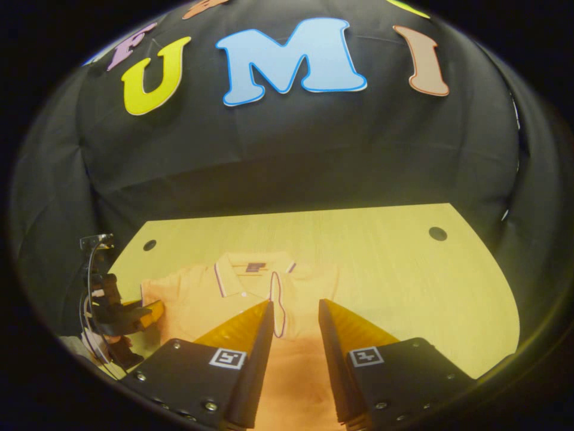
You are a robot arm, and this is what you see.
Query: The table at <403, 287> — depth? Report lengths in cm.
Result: 27.9 centimetres.
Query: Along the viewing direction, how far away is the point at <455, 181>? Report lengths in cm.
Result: 41.9 centimetres.
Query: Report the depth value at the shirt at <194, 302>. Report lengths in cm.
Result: 30.5 centimetres.
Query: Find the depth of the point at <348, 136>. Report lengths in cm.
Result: 41.7 centimetres.
